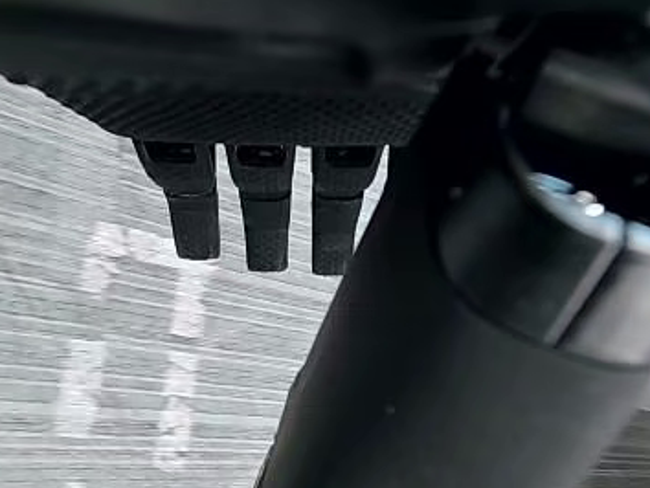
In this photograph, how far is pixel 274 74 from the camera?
0.054 m

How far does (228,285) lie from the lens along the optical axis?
2.376 ft

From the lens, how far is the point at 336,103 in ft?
0.229

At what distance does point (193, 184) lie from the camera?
137 mm

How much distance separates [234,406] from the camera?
0.692 m

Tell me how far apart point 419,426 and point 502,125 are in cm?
2.9

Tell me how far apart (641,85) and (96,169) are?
2.173 feet

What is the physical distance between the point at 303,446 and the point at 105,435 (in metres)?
0.610

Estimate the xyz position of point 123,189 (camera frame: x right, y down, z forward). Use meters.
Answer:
(-0.240, -0.064, 0.655)

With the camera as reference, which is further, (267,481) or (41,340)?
(41,340)

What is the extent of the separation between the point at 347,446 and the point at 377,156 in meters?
0.070

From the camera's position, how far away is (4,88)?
0.591m

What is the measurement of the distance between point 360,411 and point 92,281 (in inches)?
24.29

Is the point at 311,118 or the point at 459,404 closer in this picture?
the point at 459,404

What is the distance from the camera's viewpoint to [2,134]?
0.581m

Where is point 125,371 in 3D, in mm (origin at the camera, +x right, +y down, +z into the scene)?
(-231, 147, 616)

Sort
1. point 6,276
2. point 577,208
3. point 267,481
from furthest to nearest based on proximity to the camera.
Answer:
point 6,276, point 267,481, point 577,208

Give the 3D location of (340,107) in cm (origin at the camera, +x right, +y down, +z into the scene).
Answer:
(0.2, -1.7, 7.2)

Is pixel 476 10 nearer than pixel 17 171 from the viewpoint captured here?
Yes

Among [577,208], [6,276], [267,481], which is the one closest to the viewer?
[577,208]

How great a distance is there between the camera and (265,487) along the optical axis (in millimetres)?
69

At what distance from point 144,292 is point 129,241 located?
0.063 metres

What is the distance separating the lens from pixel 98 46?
5.1cm
